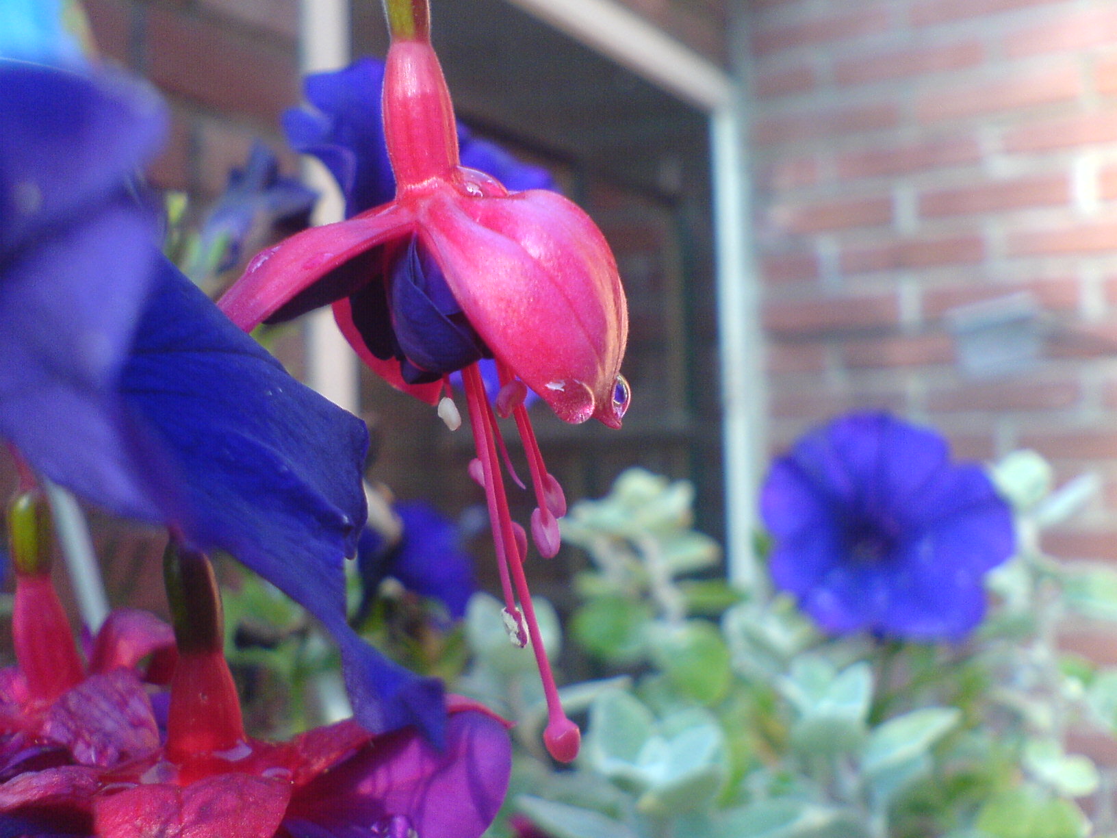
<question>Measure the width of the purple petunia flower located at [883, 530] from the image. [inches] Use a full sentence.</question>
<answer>Side to side, the width of the purple petunia flower located at [883, 530] is about 2.5 in.</answer>
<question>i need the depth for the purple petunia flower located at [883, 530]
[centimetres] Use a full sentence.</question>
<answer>In this image, the depth of the purple petunia flower located at [883, 530] is roughly 36.6 cm.</answer>
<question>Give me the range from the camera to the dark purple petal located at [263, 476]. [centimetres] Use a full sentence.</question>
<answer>From the lens, the dark purple petal located at [263, 476] is about 10.9 cm away.</answer>
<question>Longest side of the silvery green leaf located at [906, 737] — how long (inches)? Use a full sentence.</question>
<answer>At full length, the silvery green leaf located at [906, 737] measures close to 0.9 in.</answer>
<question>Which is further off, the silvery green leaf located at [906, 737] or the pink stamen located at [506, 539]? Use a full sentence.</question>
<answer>Between the pink stamen located at [506, 539] and the silvery green leaf located at [906, 737], the one that lies farther from the camera is the silvery green leaf.</answer>
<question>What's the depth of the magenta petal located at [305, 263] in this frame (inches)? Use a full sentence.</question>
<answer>Seen from the camera, the magenta petal located at [305, 263] lies at a depth of 4.7 in.</answer>
